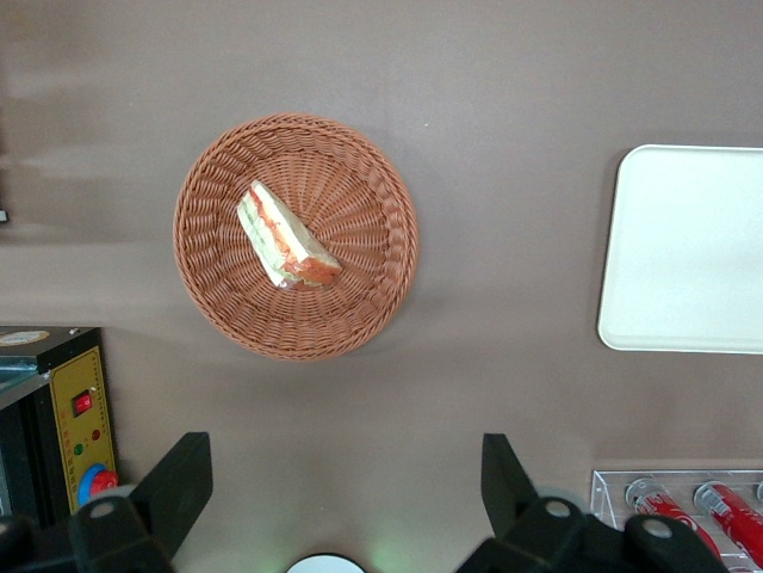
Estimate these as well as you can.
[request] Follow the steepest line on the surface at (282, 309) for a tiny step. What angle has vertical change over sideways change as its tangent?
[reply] 10 deg.
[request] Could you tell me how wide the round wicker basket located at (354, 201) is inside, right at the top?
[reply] 11 inches.
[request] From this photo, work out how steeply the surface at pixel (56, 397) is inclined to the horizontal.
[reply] 87 deg.
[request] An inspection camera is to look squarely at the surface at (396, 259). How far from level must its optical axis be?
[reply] 31 deg.
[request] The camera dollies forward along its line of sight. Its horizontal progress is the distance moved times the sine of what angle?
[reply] 12 deg.
